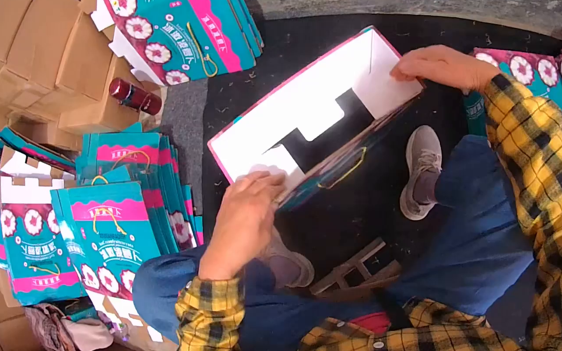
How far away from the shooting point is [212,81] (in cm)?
84.0

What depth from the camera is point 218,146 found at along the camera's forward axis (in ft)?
1.379

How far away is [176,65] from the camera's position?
794mm

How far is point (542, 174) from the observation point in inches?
7.23

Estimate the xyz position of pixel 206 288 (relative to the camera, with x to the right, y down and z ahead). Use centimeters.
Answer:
(-9.3, 13.1, 29.1)

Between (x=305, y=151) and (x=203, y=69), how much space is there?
584 millimetres

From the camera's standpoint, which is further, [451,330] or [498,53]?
[498,53]

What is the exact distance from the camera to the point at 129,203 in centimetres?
59.6

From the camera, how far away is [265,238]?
330 mm

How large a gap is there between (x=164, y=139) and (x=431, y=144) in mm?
807

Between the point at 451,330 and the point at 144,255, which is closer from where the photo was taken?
the point at 451,330

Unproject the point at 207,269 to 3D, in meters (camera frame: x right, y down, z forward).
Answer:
(-0.094, 0.114, 0.310)

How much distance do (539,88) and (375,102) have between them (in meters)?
0.621

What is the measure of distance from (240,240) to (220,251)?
0.096 ft

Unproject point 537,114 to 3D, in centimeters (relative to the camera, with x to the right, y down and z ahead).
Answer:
(26.2, -6.1, 18.0)

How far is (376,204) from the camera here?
0.715 metres

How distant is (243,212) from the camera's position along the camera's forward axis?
32.2 cm

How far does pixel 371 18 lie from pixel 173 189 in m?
0.836

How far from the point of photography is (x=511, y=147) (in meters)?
0.213

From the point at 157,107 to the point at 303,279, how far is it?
743 mm
